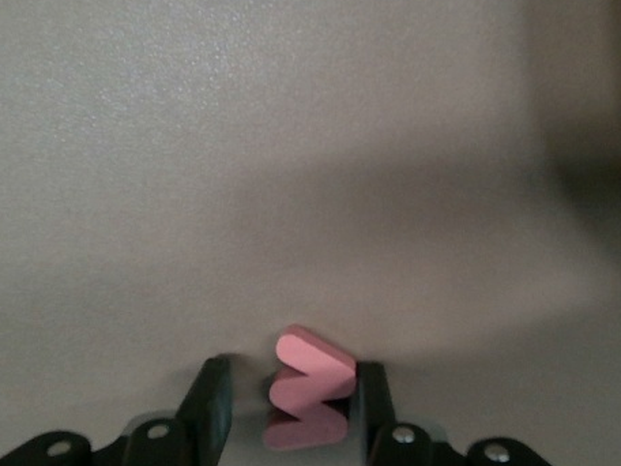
Which has more distance from the camera: the spot at <316, 25> or the spot at <124, 293>?
(A) the spot at <124, 293>
(B) the spot at <316, 25>
A
What is the depth value of the spot at <78, 386>?
(A) 11.0 in
(B) 6.6 in
(C) 18.2 in
(D) 4.0 in
B
I want to know how far the spot at <105, 200> is from the spot at <530, 135>.
(A) 8.7 in
(B) 2.6 in
(C) 4.8 in
(D) 15.7 in
C
How much distance lies between the spot at <300, 68> and the spot at <124, 293>, point to point?
(A) 5.7 in
(B) 3.3 in
B
Can you tell how far the spot at <105, 200> is from the camera?
(A) 12.0 in
(B) 6.1 in
B
